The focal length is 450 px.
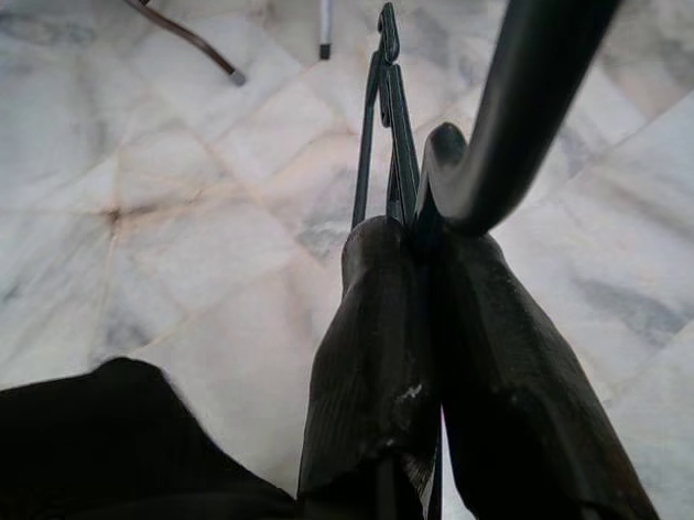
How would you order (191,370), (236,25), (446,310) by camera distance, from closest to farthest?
(446,310)
(191,370)
(236,25)

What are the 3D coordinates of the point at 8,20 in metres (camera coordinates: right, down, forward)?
(-0.747, -0.528, 0.972)

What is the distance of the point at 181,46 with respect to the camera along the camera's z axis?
37.72 inches

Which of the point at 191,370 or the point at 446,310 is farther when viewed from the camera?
the point at 191,370

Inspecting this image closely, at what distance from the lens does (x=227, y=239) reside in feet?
2.629

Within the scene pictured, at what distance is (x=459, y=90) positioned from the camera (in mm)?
918

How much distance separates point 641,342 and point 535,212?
279 mm

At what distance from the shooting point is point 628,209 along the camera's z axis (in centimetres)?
83.4

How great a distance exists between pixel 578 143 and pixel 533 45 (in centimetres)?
96.4

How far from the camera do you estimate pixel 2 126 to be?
2.880 ft

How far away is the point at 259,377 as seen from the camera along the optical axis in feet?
2.323

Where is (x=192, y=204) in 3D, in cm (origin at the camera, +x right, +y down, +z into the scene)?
(-28.9, -10.4, 82.8)

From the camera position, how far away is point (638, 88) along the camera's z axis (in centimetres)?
92.8

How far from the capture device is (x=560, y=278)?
777 millimetres

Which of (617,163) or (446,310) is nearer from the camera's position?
(446,310)

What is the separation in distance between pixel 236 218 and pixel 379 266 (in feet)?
2.546

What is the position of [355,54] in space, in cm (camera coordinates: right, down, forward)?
(1.8, -44.7, 95.6)

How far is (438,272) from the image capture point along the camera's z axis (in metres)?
0.075

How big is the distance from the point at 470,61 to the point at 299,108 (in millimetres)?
388

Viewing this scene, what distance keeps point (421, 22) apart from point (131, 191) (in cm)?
72.3

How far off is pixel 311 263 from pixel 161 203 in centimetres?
30.9

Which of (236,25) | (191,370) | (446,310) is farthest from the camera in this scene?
(236,25)

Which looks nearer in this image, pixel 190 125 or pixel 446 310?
pixel 446 310
